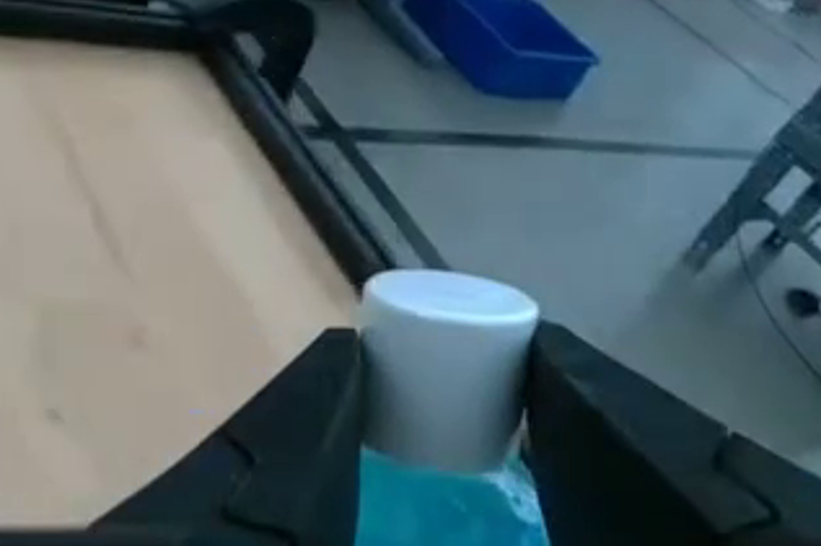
| the white cap grip opening (centimeters) | 1.9 |
| the white cap depth (from camera) (centimeters) | 9.6 |
